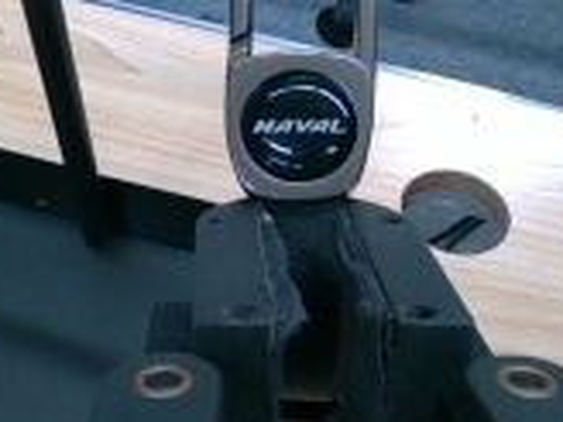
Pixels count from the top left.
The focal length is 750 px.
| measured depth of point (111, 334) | 29.1 cm. |
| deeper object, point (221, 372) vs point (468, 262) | Point (468, 262). |
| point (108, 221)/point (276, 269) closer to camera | Point (276, 269). |
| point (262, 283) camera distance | 8.6 cm. |
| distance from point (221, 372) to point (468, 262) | 26.7 cm. |
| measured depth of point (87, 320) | 29.4 cm. |
